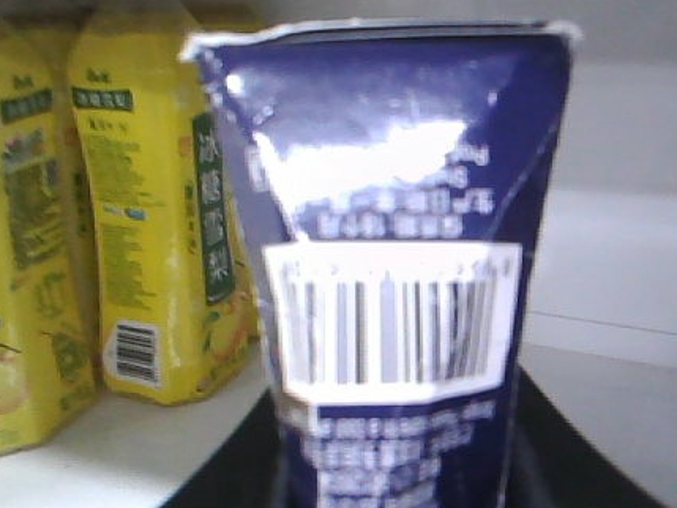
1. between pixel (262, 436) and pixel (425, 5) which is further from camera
Pixel (425, 5).
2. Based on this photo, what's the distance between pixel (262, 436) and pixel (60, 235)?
28.1 cm.
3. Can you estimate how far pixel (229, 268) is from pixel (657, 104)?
21.9 cm.
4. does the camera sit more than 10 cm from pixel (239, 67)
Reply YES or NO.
NO.
